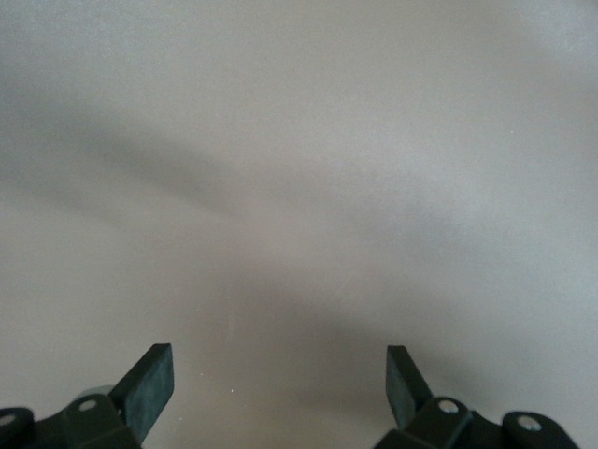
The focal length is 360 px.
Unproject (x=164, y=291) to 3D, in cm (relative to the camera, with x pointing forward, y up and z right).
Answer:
(31.0, -5.4, -11.7)

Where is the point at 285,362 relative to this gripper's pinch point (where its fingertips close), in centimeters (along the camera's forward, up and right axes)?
(18.9, -6.8, -0.6)

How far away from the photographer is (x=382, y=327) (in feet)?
1.169

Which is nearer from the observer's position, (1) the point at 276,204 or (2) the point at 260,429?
(1) the point at 276,204

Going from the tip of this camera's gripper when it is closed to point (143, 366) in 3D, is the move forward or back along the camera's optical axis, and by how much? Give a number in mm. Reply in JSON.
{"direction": "back", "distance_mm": 35}

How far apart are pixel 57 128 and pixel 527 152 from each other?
0.378 meters

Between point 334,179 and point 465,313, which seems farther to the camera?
point 465,313

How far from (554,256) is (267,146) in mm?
303

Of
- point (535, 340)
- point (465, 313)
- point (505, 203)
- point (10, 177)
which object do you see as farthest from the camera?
point (535, 340)

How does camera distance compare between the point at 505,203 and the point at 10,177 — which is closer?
the point at 10,177

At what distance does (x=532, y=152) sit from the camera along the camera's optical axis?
0.317 m

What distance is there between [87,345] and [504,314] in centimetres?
40.3

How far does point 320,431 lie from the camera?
39.0 centimetres

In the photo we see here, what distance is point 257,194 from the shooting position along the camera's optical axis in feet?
0.964

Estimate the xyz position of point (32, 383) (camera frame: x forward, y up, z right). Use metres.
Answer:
(0.320, -0.138, -0.240)

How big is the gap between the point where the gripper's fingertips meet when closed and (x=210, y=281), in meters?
0.165

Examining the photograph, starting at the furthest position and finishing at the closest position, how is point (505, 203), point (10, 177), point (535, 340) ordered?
point (535, 340), point (505, 203), point (10, 177)

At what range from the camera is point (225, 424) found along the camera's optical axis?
1.207ft

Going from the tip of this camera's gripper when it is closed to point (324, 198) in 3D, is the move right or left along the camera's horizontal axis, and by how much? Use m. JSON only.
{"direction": "right", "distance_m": 0.029}

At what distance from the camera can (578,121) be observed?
314mm

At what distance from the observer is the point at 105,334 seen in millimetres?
315

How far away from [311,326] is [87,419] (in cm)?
25.9

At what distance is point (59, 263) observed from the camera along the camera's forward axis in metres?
0.288

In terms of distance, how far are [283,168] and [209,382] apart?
8.54 inches

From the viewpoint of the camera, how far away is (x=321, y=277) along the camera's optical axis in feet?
1.075

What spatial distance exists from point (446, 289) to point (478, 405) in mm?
168

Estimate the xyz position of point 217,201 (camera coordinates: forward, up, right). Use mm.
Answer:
(291, 22, -68)
